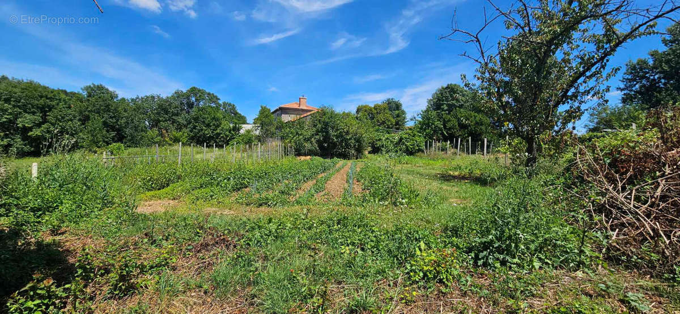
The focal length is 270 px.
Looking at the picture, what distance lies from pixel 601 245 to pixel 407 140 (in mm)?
22771

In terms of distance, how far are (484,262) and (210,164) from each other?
12.5m

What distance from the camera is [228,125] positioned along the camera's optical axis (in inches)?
1554

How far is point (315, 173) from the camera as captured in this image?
44.0ft

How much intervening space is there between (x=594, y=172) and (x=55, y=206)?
1013 cm

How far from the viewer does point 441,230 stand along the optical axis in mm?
4512

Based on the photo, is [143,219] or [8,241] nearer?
[8,241]

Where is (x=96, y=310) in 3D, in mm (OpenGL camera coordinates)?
(-2256, -1426, -2514)

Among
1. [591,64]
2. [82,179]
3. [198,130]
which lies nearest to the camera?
[82,179]

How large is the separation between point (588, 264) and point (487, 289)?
4.50 ft

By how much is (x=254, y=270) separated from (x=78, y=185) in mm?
6183

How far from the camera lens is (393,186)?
7457 mm

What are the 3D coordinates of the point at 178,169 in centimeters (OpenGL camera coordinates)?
(-651, -51, -1091)

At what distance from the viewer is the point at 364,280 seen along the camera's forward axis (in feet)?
9.32

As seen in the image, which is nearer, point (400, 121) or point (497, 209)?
point (497, 209)

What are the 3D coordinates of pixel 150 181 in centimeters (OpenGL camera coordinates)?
(-653, -83, -934)

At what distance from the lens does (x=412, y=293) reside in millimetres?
2666

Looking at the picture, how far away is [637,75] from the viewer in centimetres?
2873

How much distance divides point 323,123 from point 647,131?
962 inches

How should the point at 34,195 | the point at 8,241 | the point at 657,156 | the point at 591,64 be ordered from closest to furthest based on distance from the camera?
the point at 8,241, the point at 657,156, the point at 34,195, the point at 591,64

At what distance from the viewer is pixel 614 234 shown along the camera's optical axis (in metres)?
3.40

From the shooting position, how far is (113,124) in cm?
3656

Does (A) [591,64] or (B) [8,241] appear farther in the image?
(A) [591,64]
